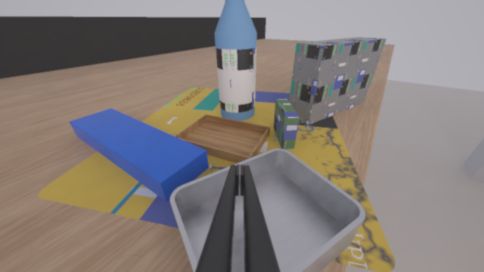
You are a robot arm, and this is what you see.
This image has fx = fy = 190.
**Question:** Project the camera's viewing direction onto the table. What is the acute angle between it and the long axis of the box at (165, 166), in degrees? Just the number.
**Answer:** 55

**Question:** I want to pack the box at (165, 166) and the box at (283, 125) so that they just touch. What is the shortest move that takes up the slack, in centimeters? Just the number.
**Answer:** 9.4

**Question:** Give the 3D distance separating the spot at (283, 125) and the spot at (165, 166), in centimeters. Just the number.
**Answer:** 13.7

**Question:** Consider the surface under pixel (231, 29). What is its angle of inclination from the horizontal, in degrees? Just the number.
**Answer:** 65

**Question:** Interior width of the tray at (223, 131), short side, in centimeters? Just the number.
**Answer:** 7.2

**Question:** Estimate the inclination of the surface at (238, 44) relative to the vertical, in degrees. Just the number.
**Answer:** 0

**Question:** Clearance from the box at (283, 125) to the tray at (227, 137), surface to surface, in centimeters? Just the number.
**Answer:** 0.9

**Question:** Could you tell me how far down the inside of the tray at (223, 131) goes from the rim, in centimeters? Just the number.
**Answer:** 1.1

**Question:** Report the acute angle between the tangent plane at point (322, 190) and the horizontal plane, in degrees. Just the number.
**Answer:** 90

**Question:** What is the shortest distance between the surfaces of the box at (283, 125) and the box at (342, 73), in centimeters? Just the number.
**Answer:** 3.6

